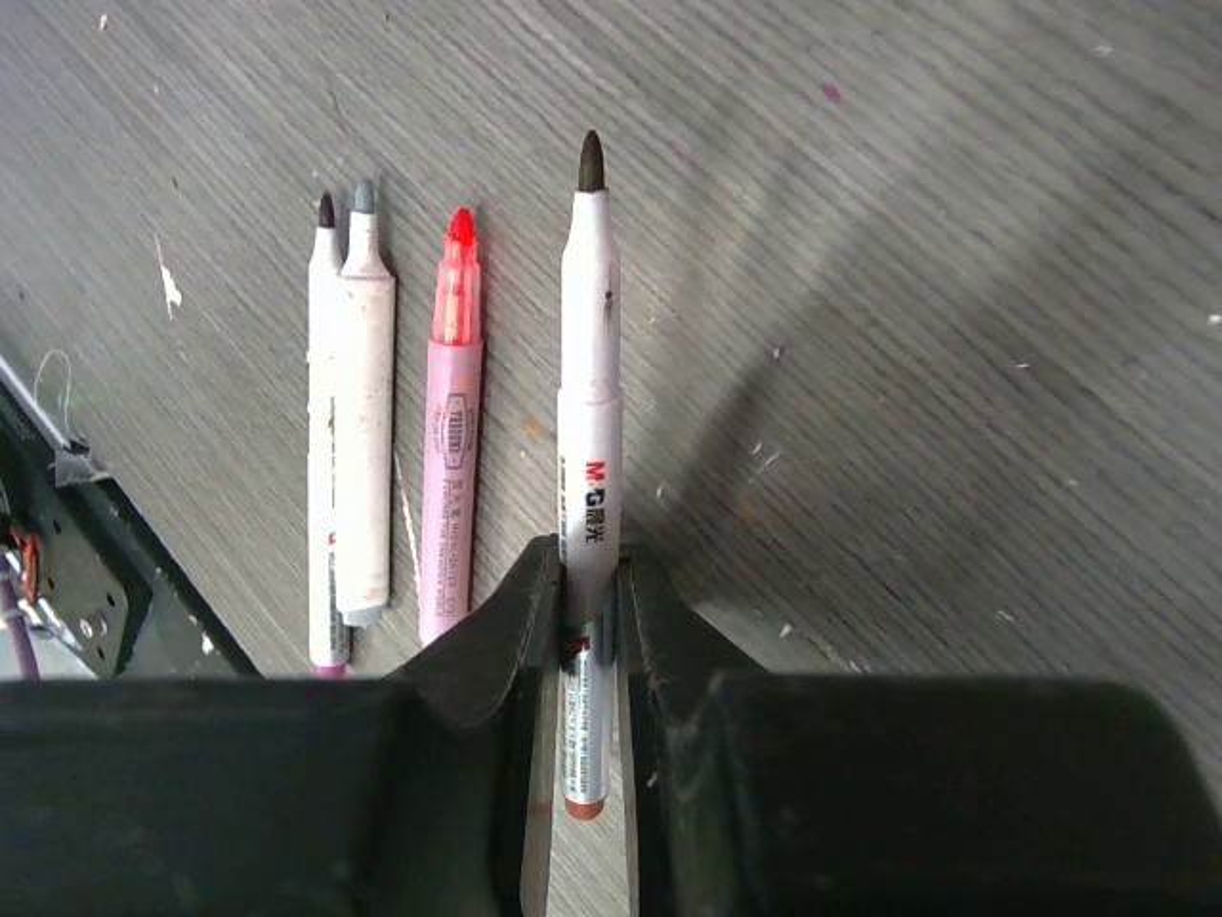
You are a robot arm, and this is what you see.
will need to grip the white marker located at (367, 285), how wide is it
I need it in cm.
approximately 1.3 centimetres
What's the distance between the white marker located at (367, 285) and the red pen cap located at (455, 314)? I need it in cm.
approximately 2.6 centimetres
